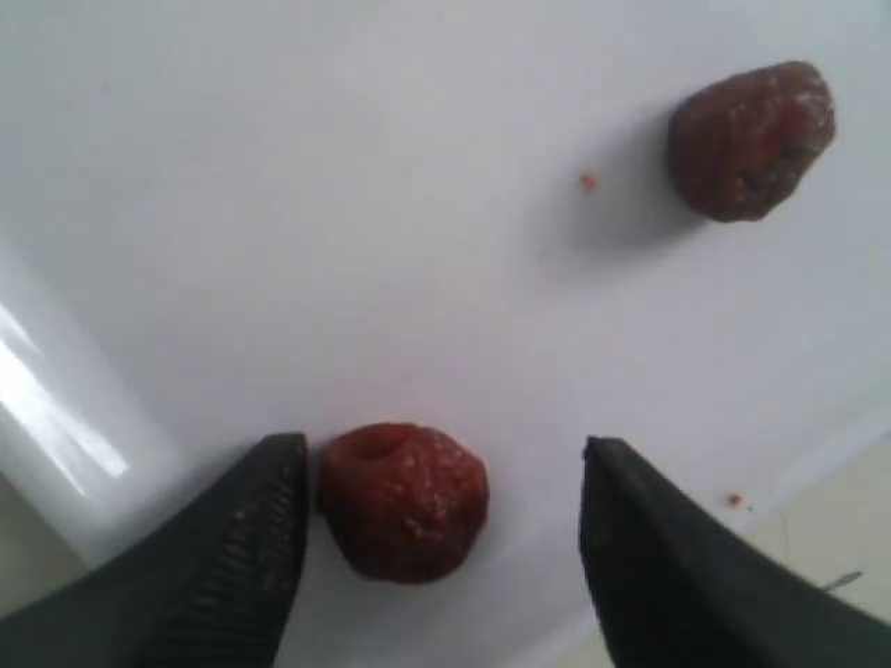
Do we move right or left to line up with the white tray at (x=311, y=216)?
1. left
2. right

1

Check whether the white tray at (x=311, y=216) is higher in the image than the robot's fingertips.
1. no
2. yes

2

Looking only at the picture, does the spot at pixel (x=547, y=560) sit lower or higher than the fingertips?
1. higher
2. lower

2

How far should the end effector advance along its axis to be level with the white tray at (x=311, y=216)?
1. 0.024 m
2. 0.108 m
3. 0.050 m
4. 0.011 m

4

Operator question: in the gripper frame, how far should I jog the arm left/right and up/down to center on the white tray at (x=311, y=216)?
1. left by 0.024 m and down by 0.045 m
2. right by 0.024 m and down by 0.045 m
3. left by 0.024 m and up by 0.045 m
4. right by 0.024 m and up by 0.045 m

3

